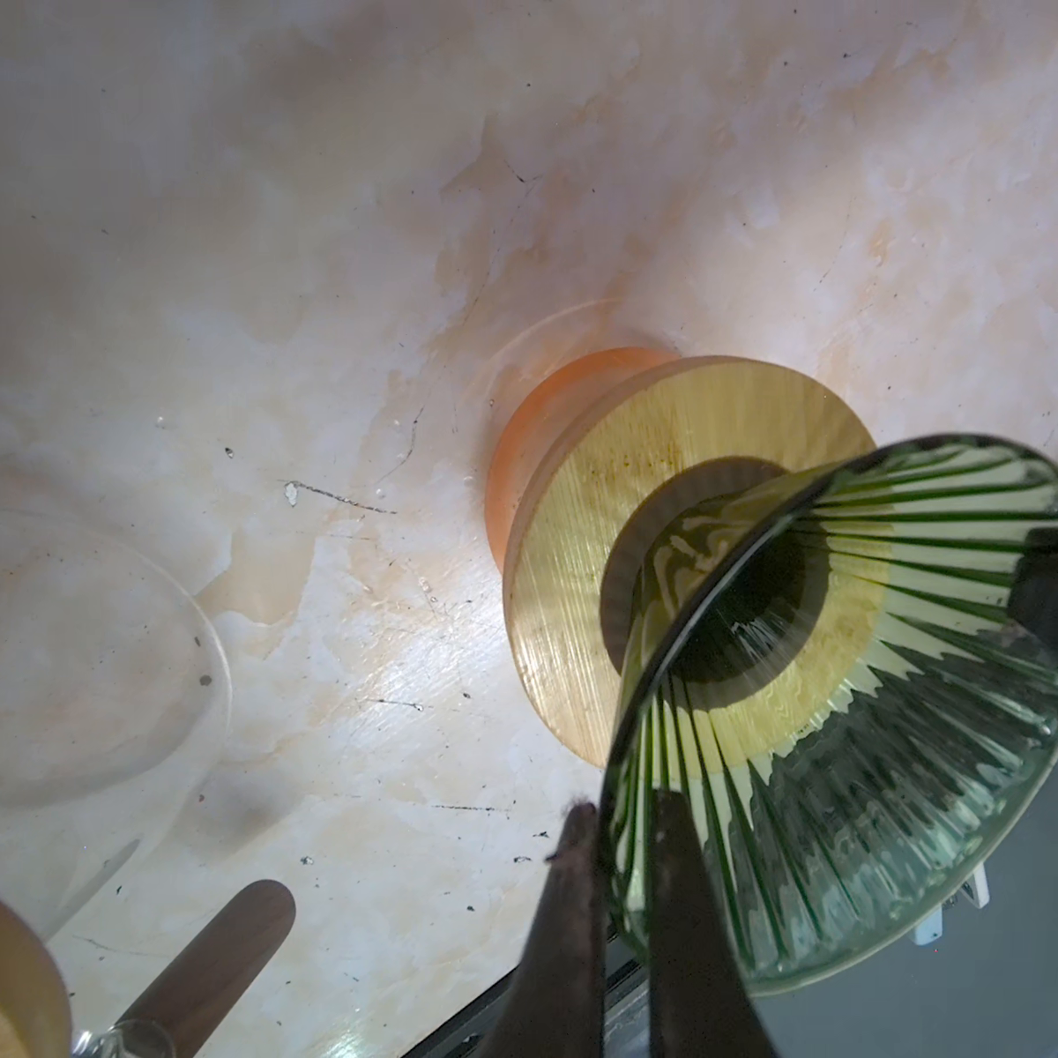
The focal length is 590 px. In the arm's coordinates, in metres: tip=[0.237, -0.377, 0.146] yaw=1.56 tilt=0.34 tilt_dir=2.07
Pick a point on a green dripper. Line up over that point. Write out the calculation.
Green dripper: at (843, 697)
Spot straight below the gripper: (556, 692)
Error right in the image ≈ 0.065 m
Error up in the image ≈ -0.005 m
Image right, in the arm's axes = (cos(yaw), sin(yaw)) = (cos(1.56), sin(1.56)) = (0.011, 1.000)
Image up, in the arm's axes = (-sin(yaw), cos(yaw)) = (-1.000, 0.011)
Move = error right * image right + error up * image up = 0.065 * (0.011, 1.000) + (-0.005) * (-1.000, 0.011) = (0.006, 0.065) m
Goal = tip + move = (0.237, -0.377) + (0.006, 0.065) = (0.243, -0.312) m
Distance to move = sqrt(0.006^2 + 0.065^2) = 0.065 m
Already lined up (within 0.02 m)? 0.065 >= 0.02, so no
